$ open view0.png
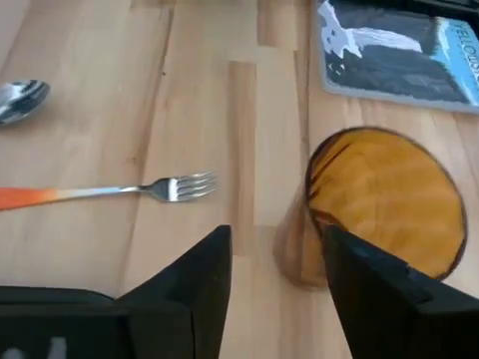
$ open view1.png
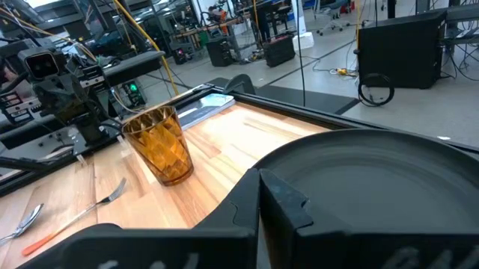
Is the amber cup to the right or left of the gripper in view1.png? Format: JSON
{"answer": "left"}
